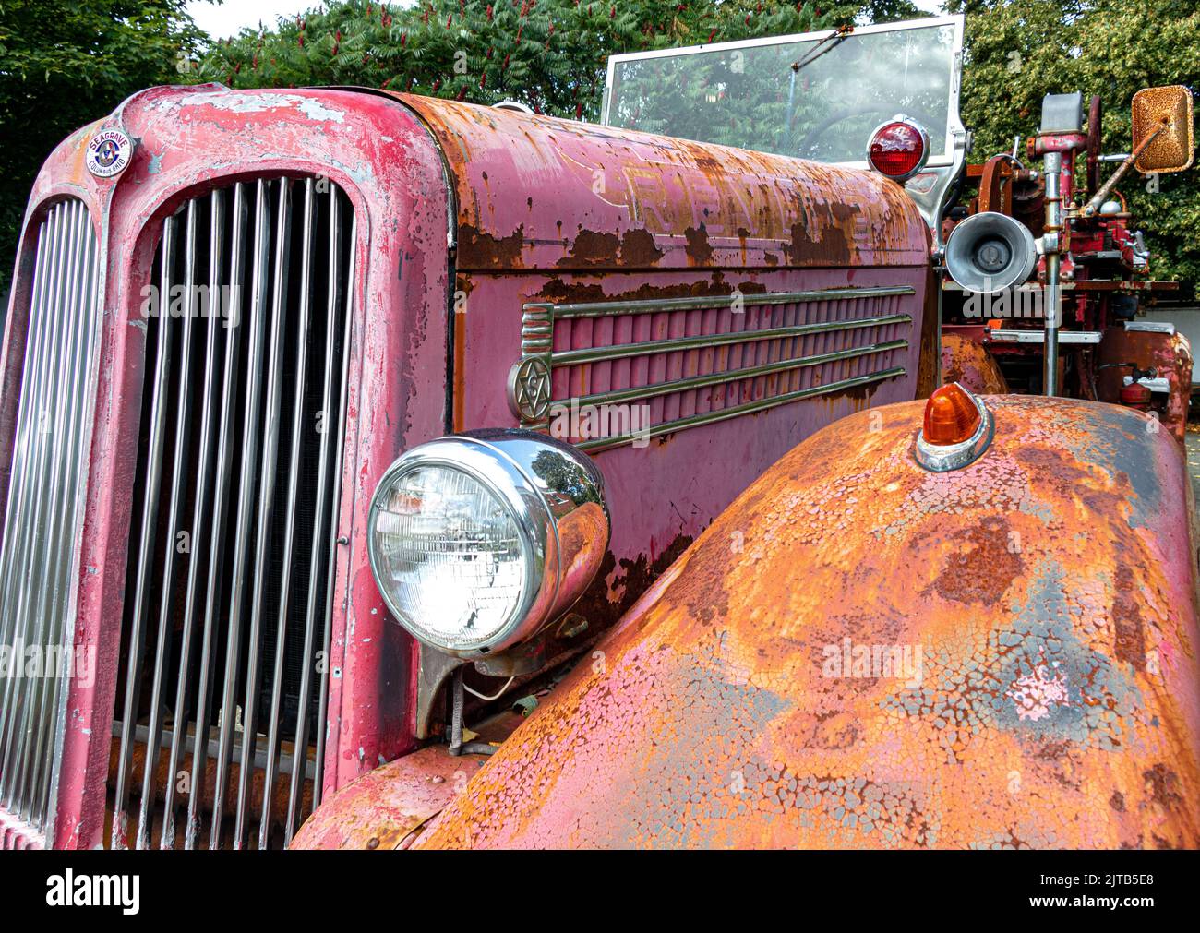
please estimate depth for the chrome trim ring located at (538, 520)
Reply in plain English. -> The range from the camera to the chrome trim ring located at (538, 520) is 4.5 feet.
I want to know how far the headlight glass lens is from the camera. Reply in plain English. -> Along the camera's viewing axis, the headlight glass lens is 4.5 feet out.
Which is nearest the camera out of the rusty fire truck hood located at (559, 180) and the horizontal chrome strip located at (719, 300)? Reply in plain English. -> Weighing the rusty fire truck hood located at (559, 180) against the horizontal chrome strip located at (719, 300) for camera distance, the nearer is the rusty fire truck hood.
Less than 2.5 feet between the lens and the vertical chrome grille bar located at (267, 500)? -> no
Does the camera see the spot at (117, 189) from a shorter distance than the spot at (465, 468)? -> no
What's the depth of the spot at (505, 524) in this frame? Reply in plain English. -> The spot at (505, 524) sits 4.4 feet from the camera.
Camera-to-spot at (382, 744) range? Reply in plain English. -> The depth of the spot at (382, 744) is 5.0 feet.
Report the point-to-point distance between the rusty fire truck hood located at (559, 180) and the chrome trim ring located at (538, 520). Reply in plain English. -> In the real scene, the rusty fire truck hood located at (559, 180) and the chrome trim ring located at (538, 520) are separated by 1.6 feet, point to point.
